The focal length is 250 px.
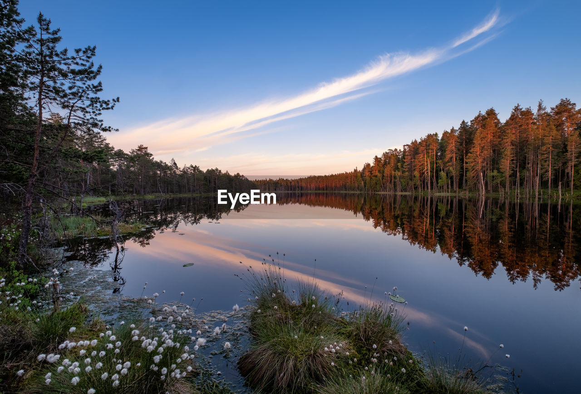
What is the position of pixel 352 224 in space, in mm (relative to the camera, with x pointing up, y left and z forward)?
(-2958, -6722, 26500)

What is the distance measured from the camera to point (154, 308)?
666cm

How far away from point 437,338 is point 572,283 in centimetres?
793

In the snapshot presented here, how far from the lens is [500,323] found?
698 centimetres

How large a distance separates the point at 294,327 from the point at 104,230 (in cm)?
2156

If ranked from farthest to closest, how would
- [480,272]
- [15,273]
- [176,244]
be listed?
[176,244]
[480,272]
[15,273]

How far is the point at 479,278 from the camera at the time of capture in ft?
34.4

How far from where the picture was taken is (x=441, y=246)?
1602 centimetres

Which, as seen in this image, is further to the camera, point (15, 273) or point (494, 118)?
point (494, 118)

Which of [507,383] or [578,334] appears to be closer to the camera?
[507,383]

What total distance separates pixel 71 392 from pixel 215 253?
1215cm

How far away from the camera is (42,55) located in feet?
29.9

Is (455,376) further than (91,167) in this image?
No

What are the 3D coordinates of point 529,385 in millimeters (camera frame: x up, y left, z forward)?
(-3590, -4558, 4684)

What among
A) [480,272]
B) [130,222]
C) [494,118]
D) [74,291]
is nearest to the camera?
[74,291]

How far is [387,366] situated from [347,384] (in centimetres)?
115

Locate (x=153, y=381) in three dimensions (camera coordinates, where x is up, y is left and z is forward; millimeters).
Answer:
(-2732, 2022, 3635)

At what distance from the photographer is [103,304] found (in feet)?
25.6

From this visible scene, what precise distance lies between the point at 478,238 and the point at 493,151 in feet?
217

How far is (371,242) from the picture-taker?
17.9 m

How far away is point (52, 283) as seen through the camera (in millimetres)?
6090

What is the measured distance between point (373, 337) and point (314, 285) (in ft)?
13.7

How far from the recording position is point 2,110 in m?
11.7
